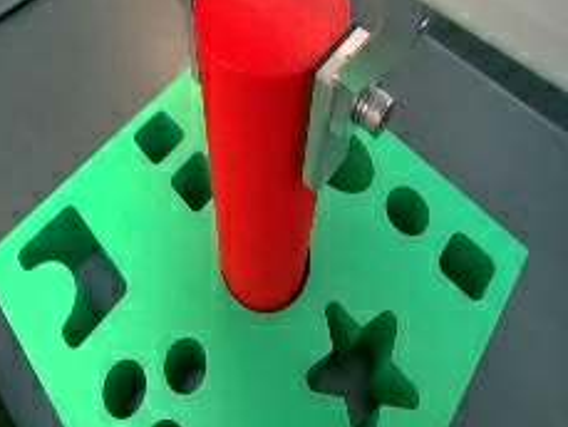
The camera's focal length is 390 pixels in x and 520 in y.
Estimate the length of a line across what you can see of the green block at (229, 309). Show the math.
True size ≈ 24.9 cm
Edge pixels: (29, 216), (452, 413)
Size in pixels = √((452 - 29)² + (413 - 216)²) = 467 px
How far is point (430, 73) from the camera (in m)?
0.355
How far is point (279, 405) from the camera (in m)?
0.191
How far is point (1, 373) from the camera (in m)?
0.247
